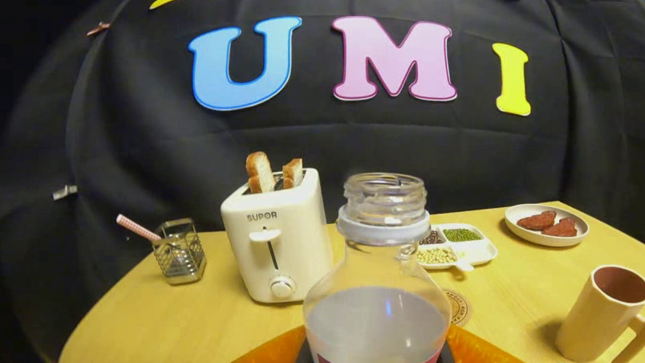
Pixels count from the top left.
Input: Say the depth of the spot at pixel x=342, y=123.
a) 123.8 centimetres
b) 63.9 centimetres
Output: b
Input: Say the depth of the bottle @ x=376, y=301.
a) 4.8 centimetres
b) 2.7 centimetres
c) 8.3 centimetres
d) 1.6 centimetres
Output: c
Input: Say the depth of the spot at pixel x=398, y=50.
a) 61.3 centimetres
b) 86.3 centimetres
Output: a
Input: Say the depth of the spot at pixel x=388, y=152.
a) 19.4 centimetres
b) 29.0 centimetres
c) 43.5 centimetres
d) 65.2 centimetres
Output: d
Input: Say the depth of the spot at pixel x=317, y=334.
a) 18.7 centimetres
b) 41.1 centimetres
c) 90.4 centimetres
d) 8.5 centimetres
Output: d
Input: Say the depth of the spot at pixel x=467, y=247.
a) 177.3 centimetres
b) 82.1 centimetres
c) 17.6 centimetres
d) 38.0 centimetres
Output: d
